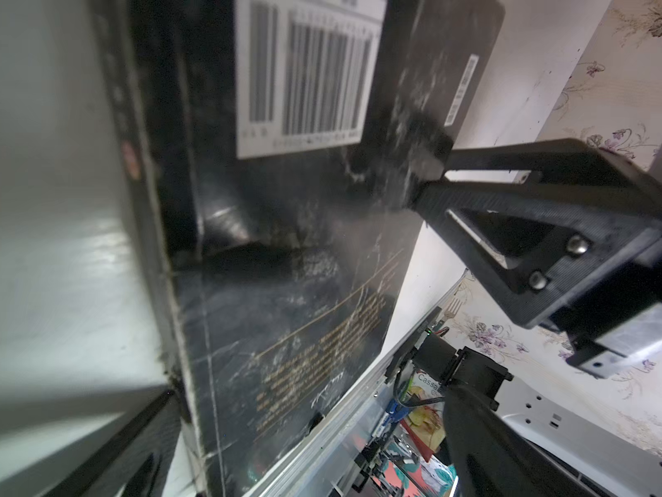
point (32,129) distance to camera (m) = 0.040
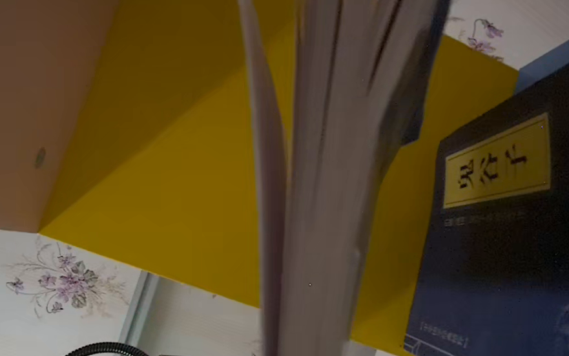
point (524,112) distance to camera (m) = 0.205
